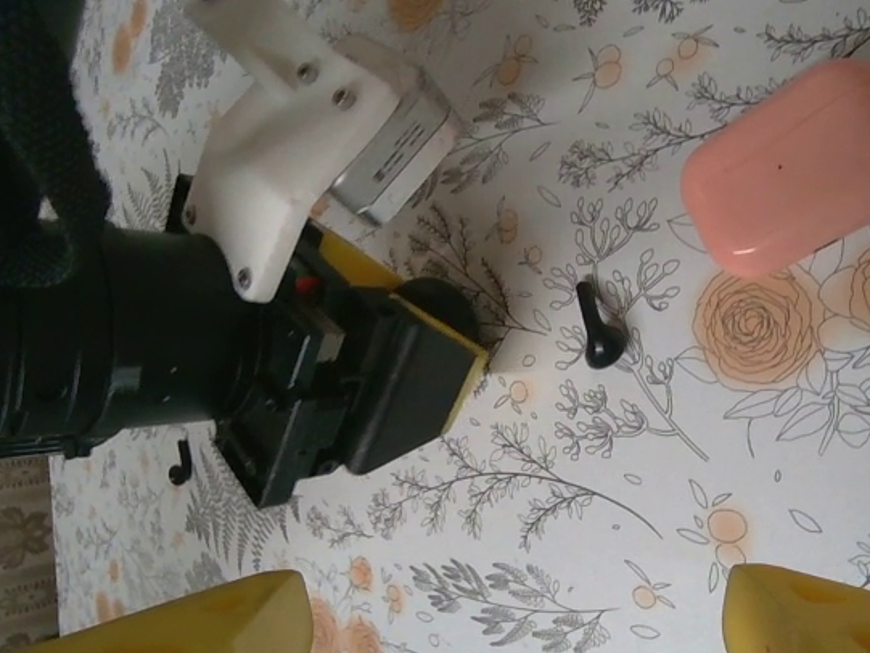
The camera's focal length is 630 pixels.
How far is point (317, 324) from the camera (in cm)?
17.0
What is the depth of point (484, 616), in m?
0.27
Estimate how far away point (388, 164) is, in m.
0.17
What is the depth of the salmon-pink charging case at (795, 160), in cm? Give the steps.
Physical size ≈ 4.4 cm
Edge pixels: (757, 103), (846, 236)
Apparent size = √((846 − 757)² + (236 − 103)²) = 160 px
Depth = focal length × physical size / apparent size = 630 × 4.4 / 160 = 17.3 cm
